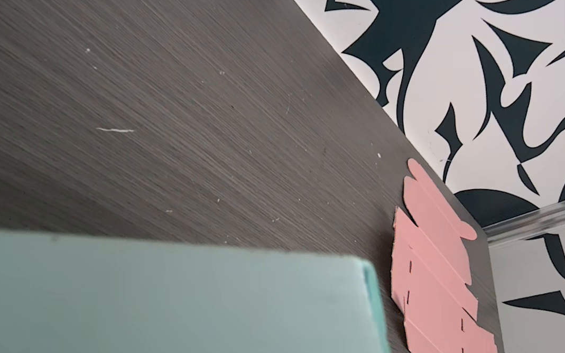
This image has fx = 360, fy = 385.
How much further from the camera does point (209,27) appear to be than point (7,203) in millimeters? Estimated 160mm.
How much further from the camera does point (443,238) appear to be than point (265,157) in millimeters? Estimated 197mm.
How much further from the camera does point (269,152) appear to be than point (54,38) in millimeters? Estimated 94mm.
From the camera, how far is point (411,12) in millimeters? 519mm, roughly.
